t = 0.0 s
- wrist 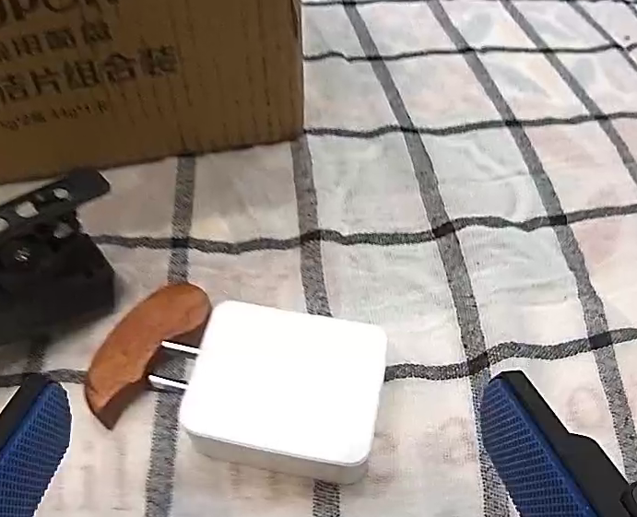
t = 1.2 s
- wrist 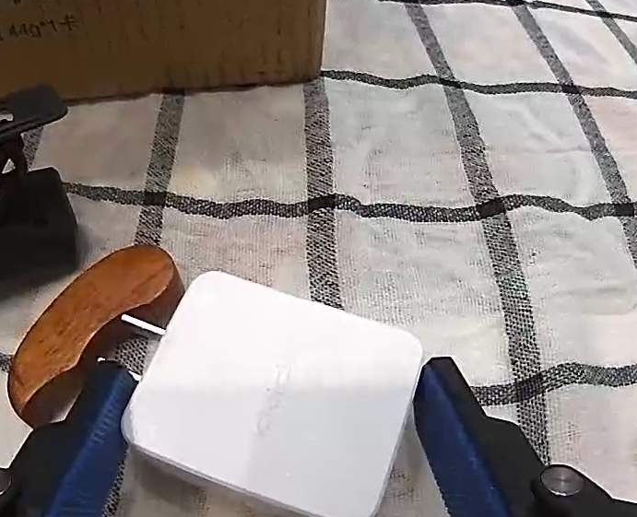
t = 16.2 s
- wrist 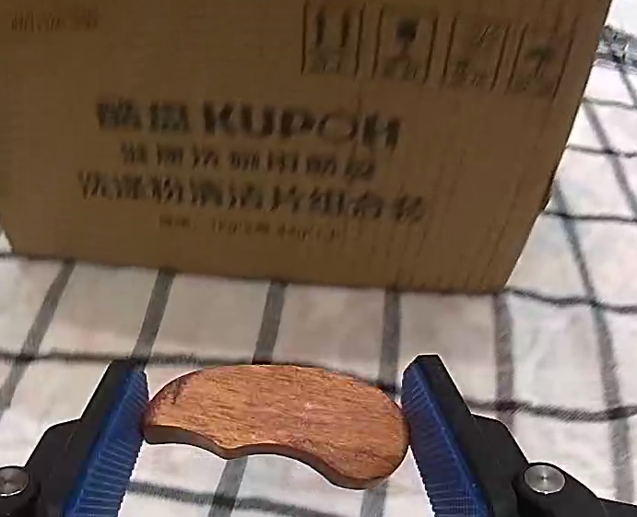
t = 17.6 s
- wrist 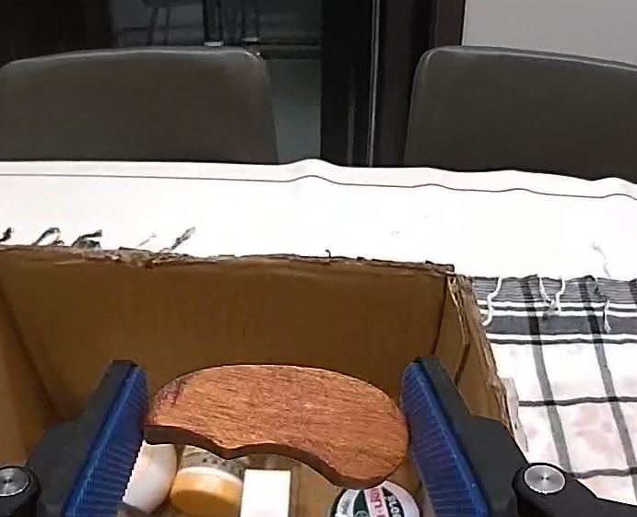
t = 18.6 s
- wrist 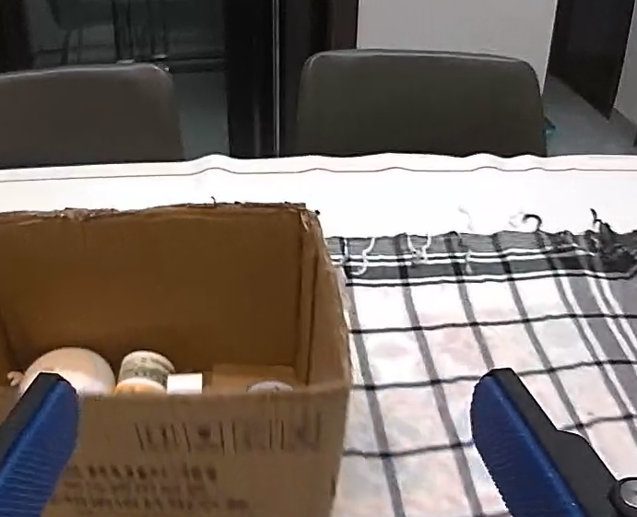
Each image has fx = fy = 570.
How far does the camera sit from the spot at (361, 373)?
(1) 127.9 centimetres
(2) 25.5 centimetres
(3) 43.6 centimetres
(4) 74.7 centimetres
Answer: 3
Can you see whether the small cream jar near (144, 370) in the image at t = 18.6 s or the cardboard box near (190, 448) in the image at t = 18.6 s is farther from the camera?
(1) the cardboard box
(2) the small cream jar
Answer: 2
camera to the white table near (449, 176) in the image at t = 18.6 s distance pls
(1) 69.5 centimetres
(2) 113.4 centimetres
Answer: 1
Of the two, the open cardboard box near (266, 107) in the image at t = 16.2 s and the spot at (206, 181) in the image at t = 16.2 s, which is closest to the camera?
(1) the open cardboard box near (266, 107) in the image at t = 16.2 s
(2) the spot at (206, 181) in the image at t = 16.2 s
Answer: 1
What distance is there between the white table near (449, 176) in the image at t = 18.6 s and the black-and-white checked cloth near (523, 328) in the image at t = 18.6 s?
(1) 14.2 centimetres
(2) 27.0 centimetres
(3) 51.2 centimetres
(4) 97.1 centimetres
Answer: 2
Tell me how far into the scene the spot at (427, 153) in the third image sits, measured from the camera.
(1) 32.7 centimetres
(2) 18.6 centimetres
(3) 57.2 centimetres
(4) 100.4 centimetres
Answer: 2
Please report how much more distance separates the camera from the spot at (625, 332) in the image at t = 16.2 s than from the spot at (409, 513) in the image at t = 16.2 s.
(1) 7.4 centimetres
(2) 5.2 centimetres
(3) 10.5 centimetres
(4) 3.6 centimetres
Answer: 2
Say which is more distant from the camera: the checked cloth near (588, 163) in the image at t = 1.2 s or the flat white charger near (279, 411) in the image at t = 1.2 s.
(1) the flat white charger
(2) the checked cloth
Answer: 2
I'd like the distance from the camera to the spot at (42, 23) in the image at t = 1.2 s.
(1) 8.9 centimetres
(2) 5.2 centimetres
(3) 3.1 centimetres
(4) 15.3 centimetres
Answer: 4
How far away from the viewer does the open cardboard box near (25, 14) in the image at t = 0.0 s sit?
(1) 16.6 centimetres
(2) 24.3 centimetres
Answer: 1
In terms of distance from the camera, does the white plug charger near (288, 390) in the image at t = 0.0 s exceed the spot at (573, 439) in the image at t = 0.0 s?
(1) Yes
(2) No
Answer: 1
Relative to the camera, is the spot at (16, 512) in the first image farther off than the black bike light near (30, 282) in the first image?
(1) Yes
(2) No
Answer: 2
